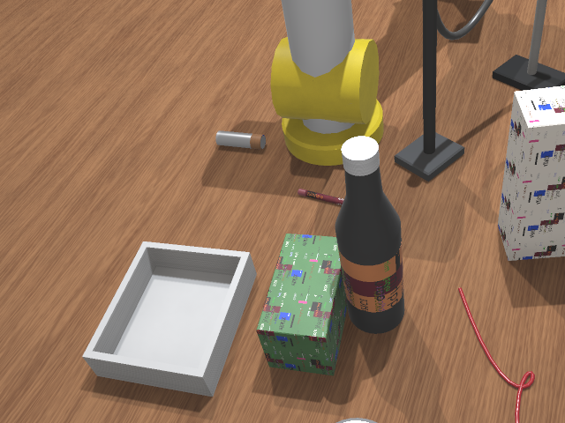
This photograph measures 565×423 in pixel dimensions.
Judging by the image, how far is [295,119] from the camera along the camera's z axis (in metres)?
0.86

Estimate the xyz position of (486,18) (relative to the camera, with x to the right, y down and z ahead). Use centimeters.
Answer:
(33.6, -31.7, 101.4)

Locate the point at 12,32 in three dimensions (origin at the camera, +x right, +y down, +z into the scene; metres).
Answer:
(-0.557, -0.371, 1.274)

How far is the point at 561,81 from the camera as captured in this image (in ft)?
2.79

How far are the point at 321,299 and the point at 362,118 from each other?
27.9cm

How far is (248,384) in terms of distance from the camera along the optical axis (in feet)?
2.06

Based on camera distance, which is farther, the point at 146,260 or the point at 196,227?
the point at 196,227

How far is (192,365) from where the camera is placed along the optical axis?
651 mm

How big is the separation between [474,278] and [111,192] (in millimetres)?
503

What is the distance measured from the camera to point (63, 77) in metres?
1.11

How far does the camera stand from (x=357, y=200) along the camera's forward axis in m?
0.52

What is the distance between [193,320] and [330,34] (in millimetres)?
366

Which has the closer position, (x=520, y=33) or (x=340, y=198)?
(x=340, y=198)

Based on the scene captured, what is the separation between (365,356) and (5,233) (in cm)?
52.7

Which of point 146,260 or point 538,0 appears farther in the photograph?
point 538,0

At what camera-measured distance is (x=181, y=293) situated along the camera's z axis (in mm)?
720

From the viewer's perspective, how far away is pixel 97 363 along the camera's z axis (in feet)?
2.10
